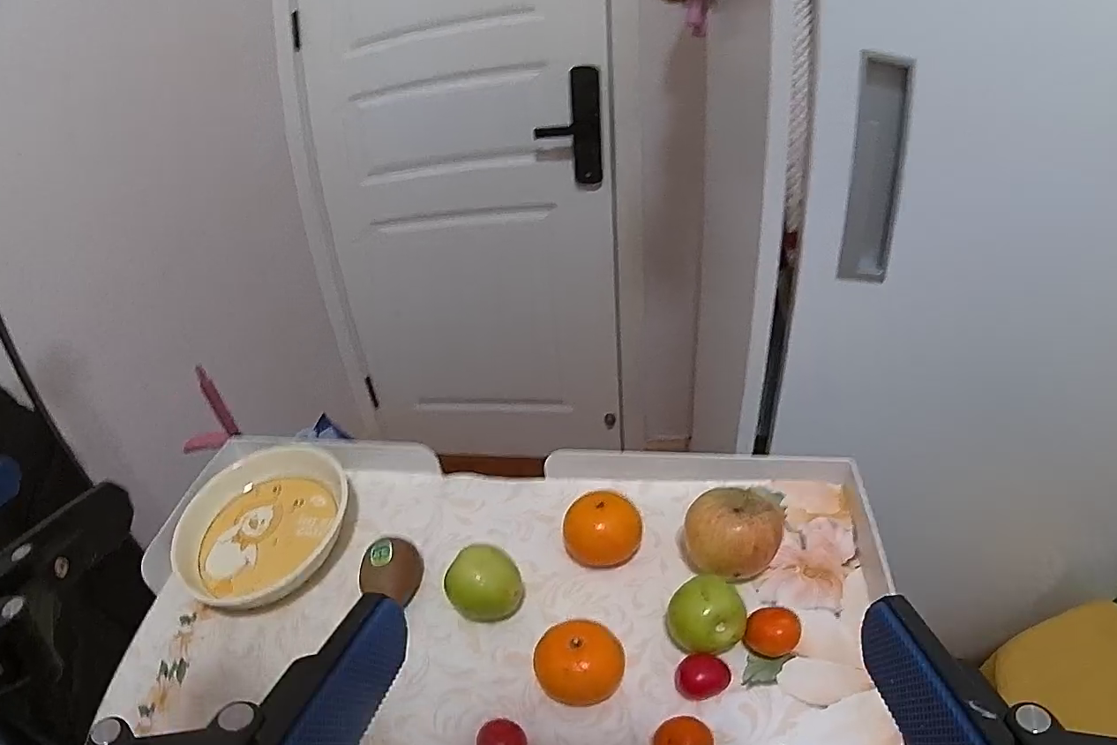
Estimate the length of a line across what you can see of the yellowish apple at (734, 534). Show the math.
Physical size ~ 7.2 cm
Edges: (681, 532), (783, 537)
Size in the image = sqrt((783 - 681)**2 + (537 - 532)**2) = 102 px
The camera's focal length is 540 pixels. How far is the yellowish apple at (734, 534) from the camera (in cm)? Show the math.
Distance = focal length * physical size / size in the image = 540 * 7.2 / 102 = 38.1 cm
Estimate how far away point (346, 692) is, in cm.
7.9
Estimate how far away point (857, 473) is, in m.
0.427
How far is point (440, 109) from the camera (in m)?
0.978
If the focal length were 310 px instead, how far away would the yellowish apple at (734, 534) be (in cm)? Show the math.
Distance = focal length * physical size / size in the image = 310 * 7.2 / 102 = 21.9 cm
